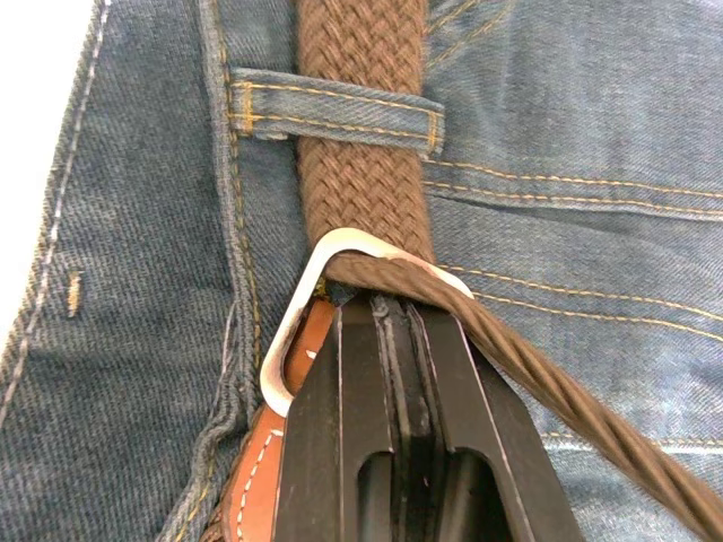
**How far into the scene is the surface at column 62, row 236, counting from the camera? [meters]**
It's about 0.088 meters away.

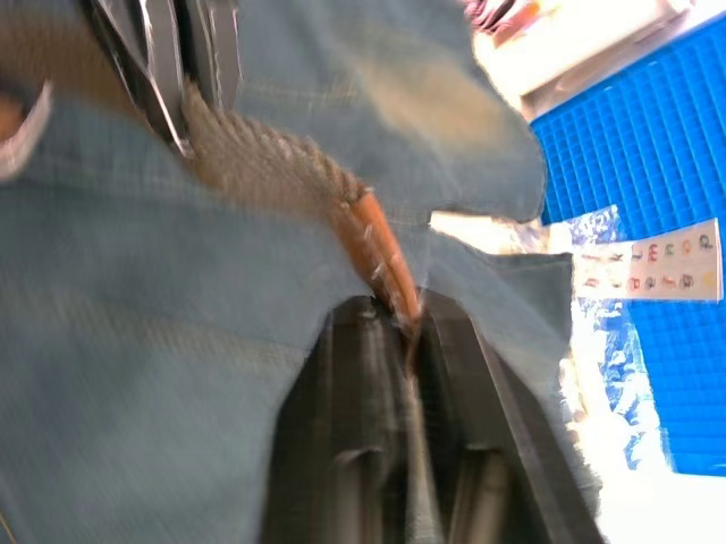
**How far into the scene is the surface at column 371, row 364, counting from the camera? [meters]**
It's about 0.069 meters away.

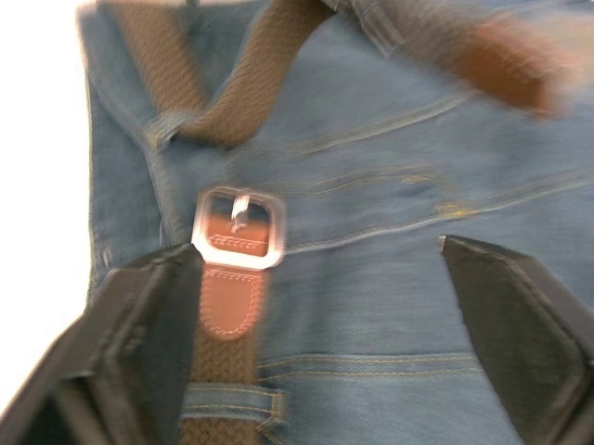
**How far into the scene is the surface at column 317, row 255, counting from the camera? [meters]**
It's about 0.175 meters away.

